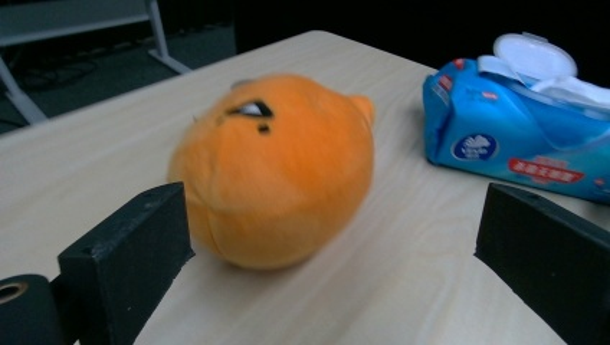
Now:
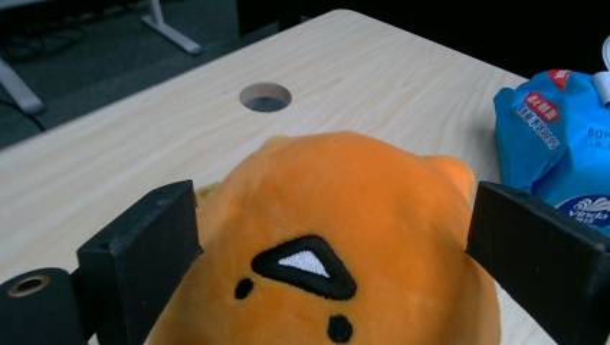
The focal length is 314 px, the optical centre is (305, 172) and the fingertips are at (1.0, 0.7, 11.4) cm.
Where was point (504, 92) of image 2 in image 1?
[428, 79]
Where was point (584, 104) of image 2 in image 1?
[467, 74]
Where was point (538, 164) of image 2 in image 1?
[438, 116]
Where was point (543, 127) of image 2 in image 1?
[445, 95]
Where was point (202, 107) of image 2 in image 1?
[200, 91]
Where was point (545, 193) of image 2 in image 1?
[445, 137]
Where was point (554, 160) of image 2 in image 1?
[446, 111]
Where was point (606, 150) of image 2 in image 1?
[477, 102]
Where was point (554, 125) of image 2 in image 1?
[449, 91]
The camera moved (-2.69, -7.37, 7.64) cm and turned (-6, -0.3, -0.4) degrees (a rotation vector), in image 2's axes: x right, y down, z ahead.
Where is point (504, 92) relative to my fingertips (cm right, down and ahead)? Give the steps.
Same point in image 1: (428, 79)
Lens distortion: small
Corrected for the turn = (428, 79) rotated by (6, 0.3, 0.4) degrees = (435, 43)
Parallax in x = 435 - 504 = -69 px
Pixels from centre = 435 - 305 = 130 px
Depth = (focal length × move right - pixels from centre × move ahead) / parallax = (314 × (-2.69) - 130 × 7.64) / (-69) = (-844.66 - 993.2) / (-69) = -1837.86 / (-69) = 26.6 cm
Right of the camera ≈ 17.1 cm
Down from the camera ≈ -6.9 cm
From the fingertips = (right, down, depth) - fingertips = (17.1, -6.9, 26.6) - (1.0, 0.7, 11.4) = (16.1, -7.6, 15.2) cm
Between the fingers? no
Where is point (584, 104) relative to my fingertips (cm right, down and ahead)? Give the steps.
Same point in image 1: (467, 74)
Lens distortion: small
Corrected for the turn = (467, 74) rotated by (6, 0.3, 0.4) degrees = (476, 37)
Parallax in x = 476 - 584 = -108 px
Pixels from centre = 476 - 305 = 171 px
Depth = (focal length × move right - pixels from centre × move ahead) / parallax = (314 × (-2.69) - 171 × 7.64) / (-108) = (-844.66 - 1306.44) / (-108) = -2151.1 / (-108) = 19.9 cm
Right of the camera ≈ 18.0 cm
Down from the camera ≈ -4.4 cm
From the fingertips = (right, down, depth) - fingertips = (18.0, -4.4, 19.9) - (1.0, 0.7, 11.4) = (17.0, -5.1, 8.5) cm
Between the fingers? no
